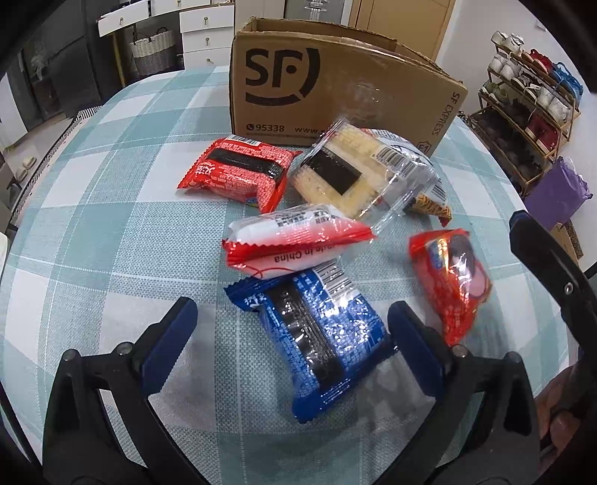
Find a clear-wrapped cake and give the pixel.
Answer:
(347, 175)

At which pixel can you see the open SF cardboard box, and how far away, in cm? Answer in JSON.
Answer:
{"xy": [335, 85], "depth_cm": 18.0}

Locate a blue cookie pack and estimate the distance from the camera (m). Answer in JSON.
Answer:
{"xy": [317, 335], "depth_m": 0.111}

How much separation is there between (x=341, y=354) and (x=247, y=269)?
6.7cm

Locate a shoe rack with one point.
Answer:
(522, 112)

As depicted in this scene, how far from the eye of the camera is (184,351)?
0.124 metres

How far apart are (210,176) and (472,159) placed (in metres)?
0.452

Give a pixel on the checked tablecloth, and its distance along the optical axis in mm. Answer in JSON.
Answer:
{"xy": [112, 224], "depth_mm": 167}

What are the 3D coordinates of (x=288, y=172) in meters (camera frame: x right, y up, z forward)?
(-0.003, 0.052, 0.184)

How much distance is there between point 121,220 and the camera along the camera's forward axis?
0.556 ft

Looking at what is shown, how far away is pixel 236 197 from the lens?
181 millimetres

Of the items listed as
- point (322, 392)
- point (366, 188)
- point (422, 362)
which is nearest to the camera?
point (422, 362)

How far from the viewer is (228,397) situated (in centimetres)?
11.3

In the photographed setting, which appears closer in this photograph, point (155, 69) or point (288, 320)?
point (288, 320)

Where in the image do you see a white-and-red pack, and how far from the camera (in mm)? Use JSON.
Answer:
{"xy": [294, 238], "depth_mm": 108}

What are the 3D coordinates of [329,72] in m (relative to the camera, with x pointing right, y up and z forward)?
(0.034, 0.148, 0.168)

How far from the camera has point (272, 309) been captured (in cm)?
11.7

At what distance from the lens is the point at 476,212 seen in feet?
0.789

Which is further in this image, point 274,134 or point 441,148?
point 441,148

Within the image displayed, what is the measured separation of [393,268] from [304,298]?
0.096 m

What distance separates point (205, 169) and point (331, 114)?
0.135m

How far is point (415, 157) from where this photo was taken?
6.00 inches

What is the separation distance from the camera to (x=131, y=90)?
0.337m
